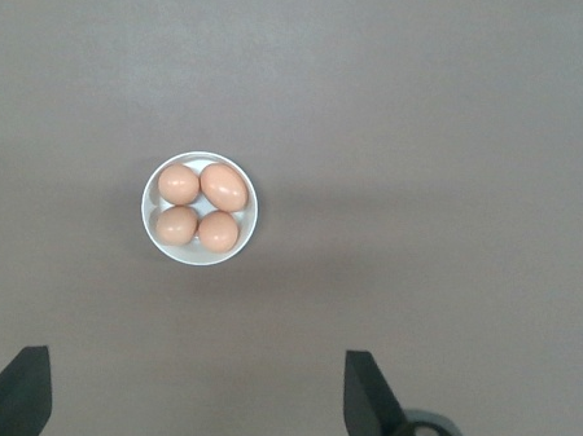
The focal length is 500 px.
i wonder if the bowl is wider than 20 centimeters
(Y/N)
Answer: N
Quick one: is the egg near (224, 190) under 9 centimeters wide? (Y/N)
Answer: Y
